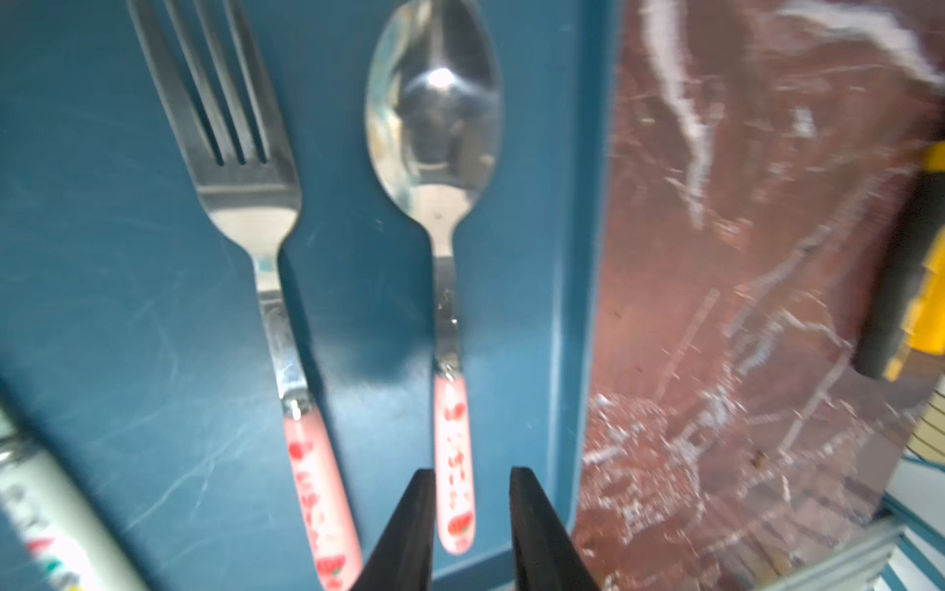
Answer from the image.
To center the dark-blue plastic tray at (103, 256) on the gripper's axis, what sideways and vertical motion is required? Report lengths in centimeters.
9.2 centimeters left / 5.9 centimeters up
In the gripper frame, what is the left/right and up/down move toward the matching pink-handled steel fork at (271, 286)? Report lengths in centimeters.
5.6 centimeters left / 4.8 centimeters up
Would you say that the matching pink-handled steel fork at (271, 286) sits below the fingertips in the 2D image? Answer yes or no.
No
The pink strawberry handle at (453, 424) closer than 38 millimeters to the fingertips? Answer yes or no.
Yes
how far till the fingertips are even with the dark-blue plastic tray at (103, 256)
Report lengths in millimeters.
Approximately 15 millimeters
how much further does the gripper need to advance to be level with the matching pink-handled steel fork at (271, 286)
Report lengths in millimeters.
Approximately 21 millimeters
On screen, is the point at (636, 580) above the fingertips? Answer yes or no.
No
